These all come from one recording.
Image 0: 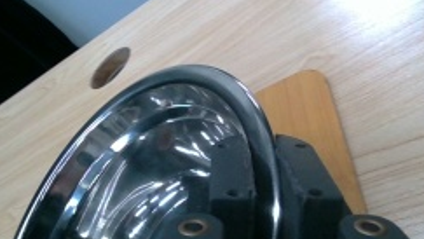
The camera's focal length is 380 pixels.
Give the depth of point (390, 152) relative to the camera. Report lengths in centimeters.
14

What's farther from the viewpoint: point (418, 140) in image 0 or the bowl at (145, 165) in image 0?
bowl at (145, 165) in image 0

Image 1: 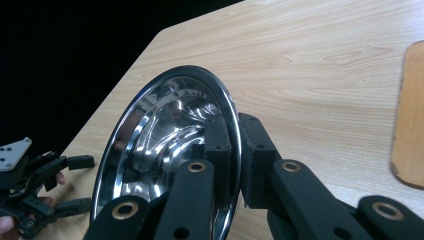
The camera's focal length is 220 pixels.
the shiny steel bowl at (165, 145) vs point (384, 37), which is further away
point (384, 37)

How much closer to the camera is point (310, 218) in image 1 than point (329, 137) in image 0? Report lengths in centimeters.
11

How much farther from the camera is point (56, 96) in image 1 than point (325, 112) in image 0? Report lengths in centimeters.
69

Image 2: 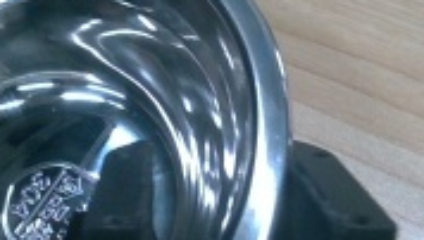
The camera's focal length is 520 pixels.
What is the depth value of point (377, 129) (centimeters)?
15

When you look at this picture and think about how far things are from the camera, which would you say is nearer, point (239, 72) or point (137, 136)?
point (239, 72)

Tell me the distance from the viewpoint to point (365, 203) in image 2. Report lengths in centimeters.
8

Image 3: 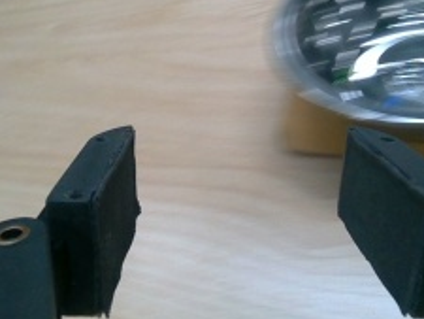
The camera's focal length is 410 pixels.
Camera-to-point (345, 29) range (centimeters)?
21

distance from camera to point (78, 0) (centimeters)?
43

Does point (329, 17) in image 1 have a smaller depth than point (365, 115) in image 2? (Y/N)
N

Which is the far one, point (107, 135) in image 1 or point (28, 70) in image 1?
point (28, 70) in image 1

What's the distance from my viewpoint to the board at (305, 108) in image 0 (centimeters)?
18

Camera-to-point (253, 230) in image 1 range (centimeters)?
18

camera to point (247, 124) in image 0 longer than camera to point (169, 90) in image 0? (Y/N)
N

